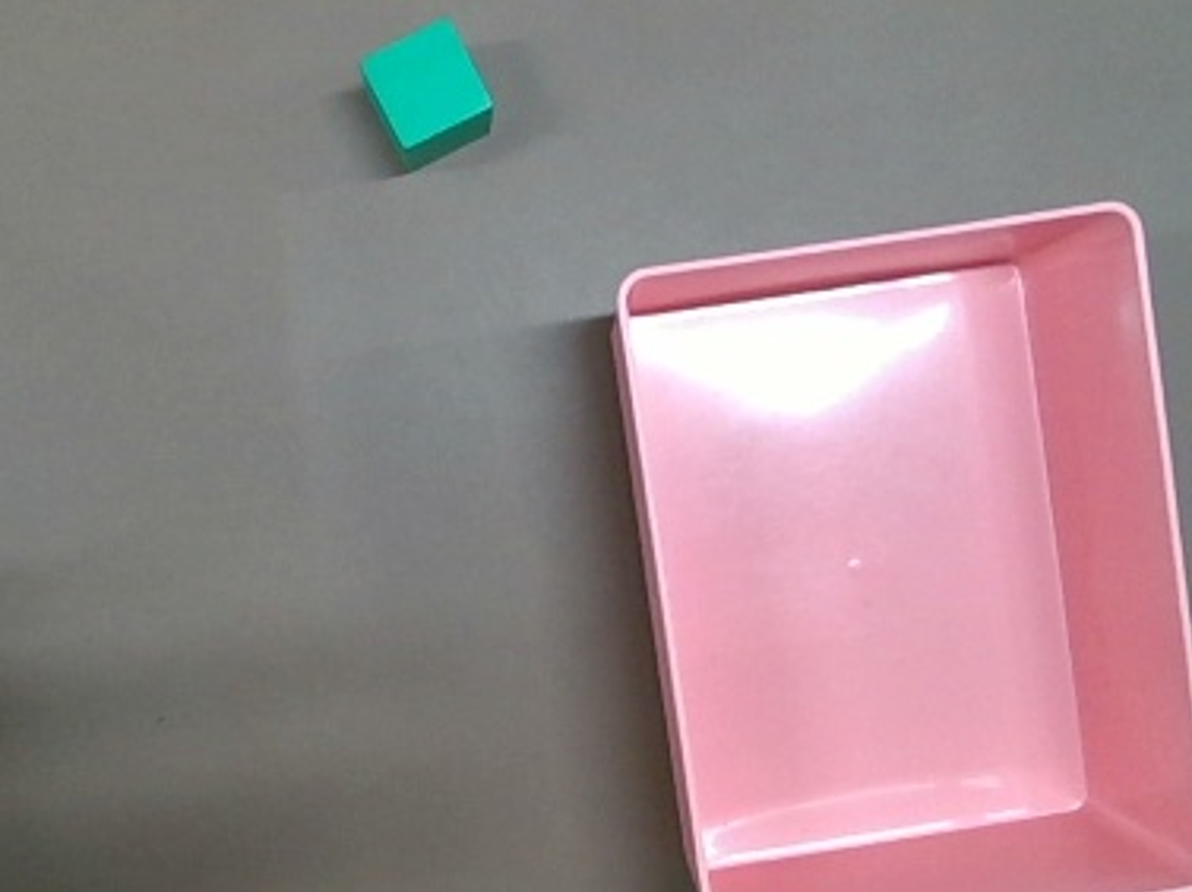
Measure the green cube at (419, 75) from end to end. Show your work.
Actual span ~ 5.7 cm
Opposite edges: (401, 38), (454, 146)
Span in pixels = sqrt((454 - 401)**2 + (146 - 38)**2) = 120 px
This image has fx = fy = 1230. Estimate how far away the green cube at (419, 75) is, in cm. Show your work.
Distance from the camera = focal length * actual span / span in pixels = 1230 * 5.7 / 120 = 58.4 cm
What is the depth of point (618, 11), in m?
0.637
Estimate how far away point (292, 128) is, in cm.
63.7
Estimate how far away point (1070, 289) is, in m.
0.611
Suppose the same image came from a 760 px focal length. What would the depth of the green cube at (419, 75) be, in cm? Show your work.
Distance from the camera = focal length * actual span / span in pixels = 760 * 5.7 / 120 = 36.1 cm
